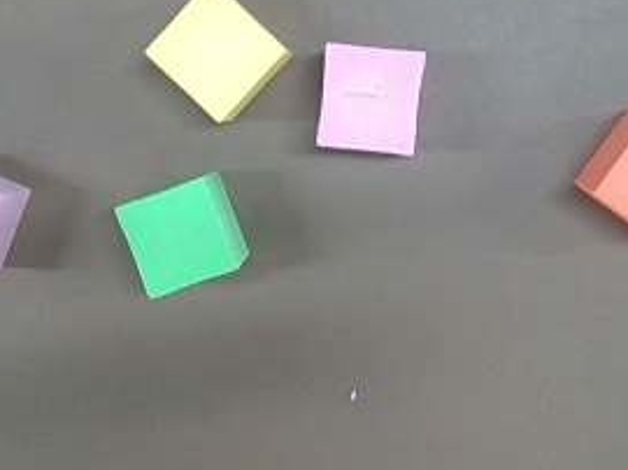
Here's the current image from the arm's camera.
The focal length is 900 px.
Input: Give your best guess for how wide the pale pink block @ <368, 98> is. I need it in millimeters. Answer in JSON.
Output: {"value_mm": 56}
Input: How wide does the green block @ <182, 231> measure (millimeters)? Answer in JSON.
Output: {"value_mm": 67}
Input: Find the distance between the green block @ <182, 231> and the camera. I need it in millimeters. Answer in JSON.
Output: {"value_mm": 554}
